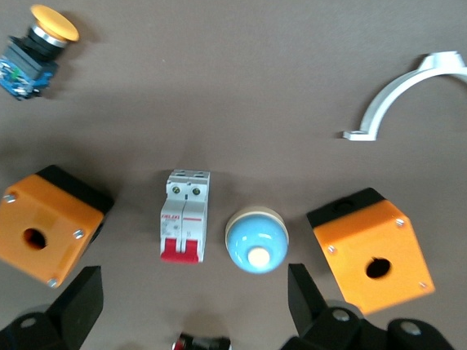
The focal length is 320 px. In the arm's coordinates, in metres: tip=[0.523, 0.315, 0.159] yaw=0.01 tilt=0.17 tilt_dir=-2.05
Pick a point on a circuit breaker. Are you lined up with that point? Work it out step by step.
Circuit breaker: pixel (184, 216)
Spot straight below the gripper: (215, 174)
Offset right in the picture ≈ -0.021 m
Offset up in the picture ≈ -0.015 m
Picture right, in the arm's axes = (cos(yaw), sin(yaw)) = (cos(0.01), sin(0.01)) = (1.000, 0.010)
Picture up, in the arm's axes = (-sin(yaw), cos(yaw)) = (-0.010, 1.000)
Move = offset right × picture right + offset up × picture up = -0.021 × (1.000, 0.010) + (-0.015) × (-0.010, 1.000) = (-0.021, -0.015) m
Target = tip + move = (0.523, 0.315) + (-0.021, -0.015) = (0.502, 0.300) m
Distance to move = √((-0.021)² + (-0.015)²) = 0.026 m
Lined up (within 0.02 m)? 0.026 ≥ 0.02, so no
